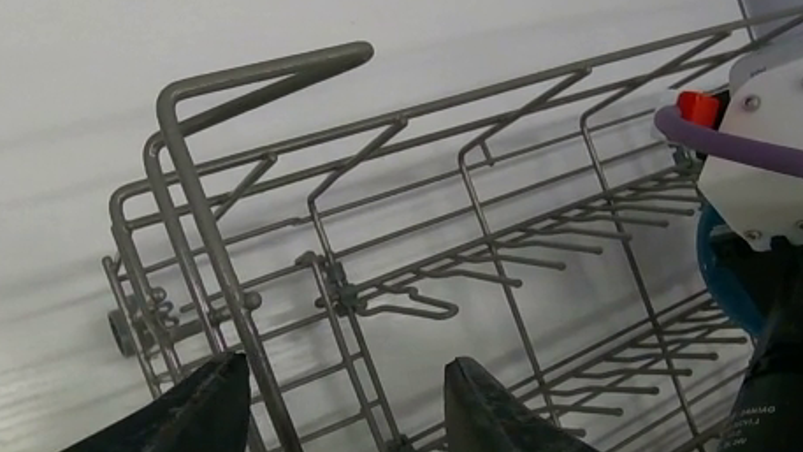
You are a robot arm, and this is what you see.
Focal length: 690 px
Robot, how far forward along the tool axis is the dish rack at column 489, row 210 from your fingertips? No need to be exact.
about 27 cm
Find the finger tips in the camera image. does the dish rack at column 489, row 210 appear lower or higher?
higher
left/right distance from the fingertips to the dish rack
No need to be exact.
9 cm right
